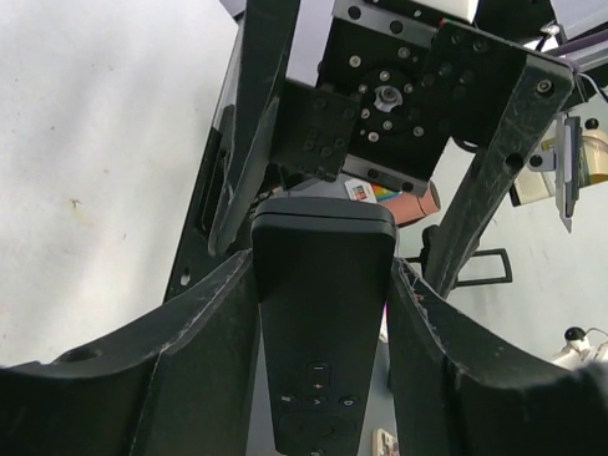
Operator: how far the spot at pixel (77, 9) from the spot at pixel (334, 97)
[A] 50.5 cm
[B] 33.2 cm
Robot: B
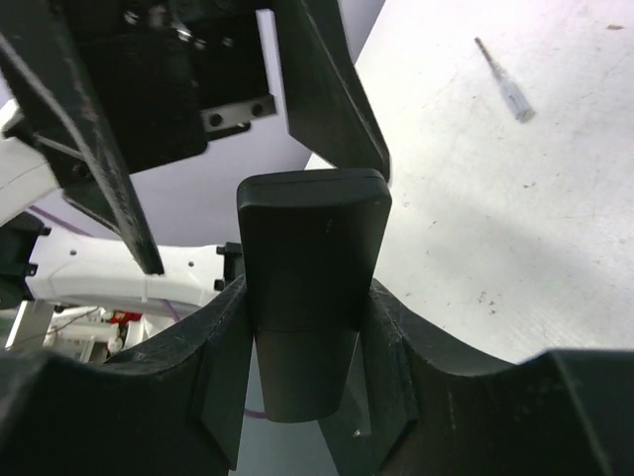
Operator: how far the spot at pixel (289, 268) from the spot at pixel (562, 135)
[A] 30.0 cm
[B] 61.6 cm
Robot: A
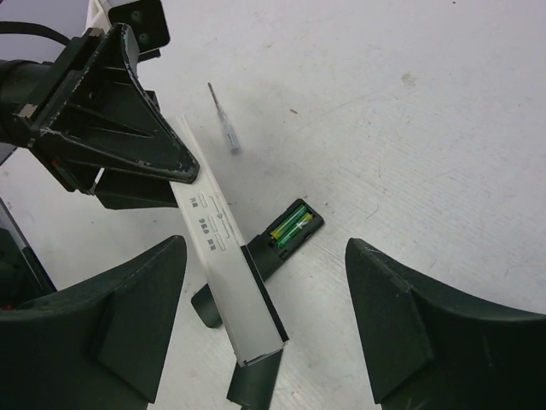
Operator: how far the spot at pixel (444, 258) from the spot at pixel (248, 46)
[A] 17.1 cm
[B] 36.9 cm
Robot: B
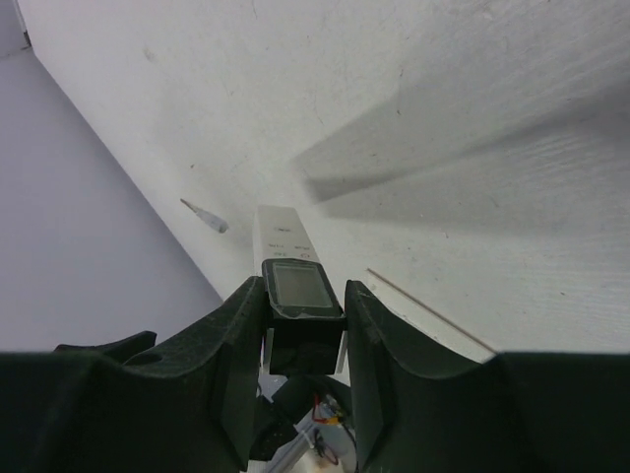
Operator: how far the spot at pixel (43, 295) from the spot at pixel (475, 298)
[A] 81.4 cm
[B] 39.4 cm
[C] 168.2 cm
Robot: A
